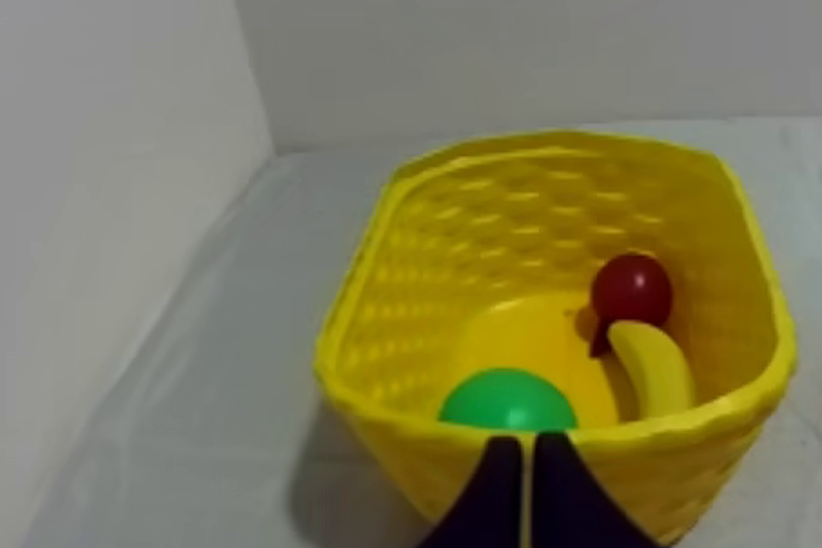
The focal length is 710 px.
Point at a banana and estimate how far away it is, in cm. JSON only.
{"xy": [652, 356], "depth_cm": 35.8}
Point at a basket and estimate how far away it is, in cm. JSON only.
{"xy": [512, 209], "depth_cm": 44.9}
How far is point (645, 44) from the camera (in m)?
0.657
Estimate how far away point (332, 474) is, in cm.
38.0
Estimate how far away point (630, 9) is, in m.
0.639
